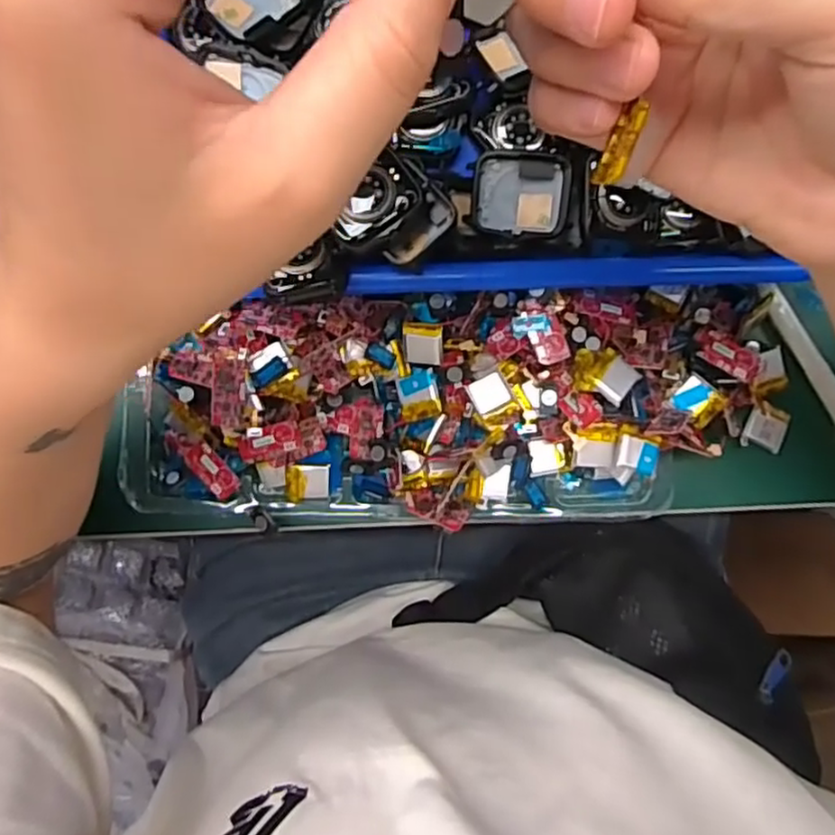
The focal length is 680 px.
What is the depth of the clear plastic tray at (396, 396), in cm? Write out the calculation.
Edge pixels: (119, 424), (672, 410)
Real span ~ 25.8 cm
Apparent span = sqrt((672 - 119)**2 + (424 - 410)**2) = 553 px
Depth = focal length * real span / apparent span = 680 * 25.8 / 553 = 31.7 cm
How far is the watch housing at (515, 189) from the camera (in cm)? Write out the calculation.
Edge pixels: (472, 195), (569, 195)
Real span ~ 4.4 cm
Apparent span = 569 - 472 = 97 px
Depth = focal length * real span / apparent span = 680 * 4.4 / 97 = 30.8 cm
